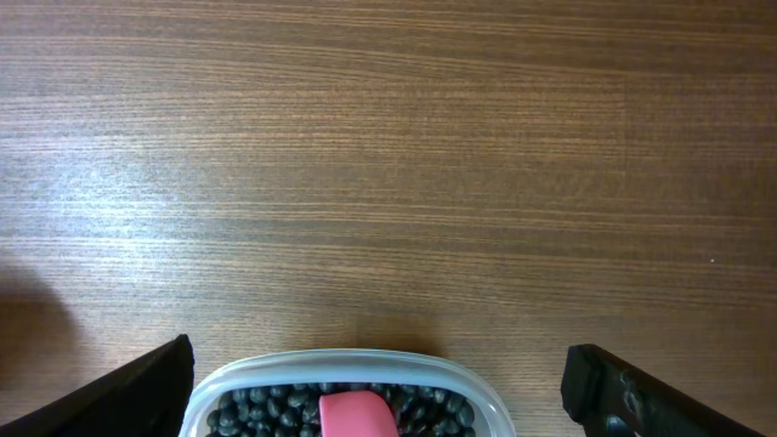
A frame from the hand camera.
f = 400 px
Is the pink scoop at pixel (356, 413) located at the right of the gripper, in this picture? No.
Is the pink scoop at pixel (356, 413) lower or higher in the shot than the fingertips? Lower.
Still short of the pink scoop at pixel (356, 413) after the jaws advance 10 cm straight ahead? No.
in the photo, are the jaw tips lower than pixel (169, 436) No.
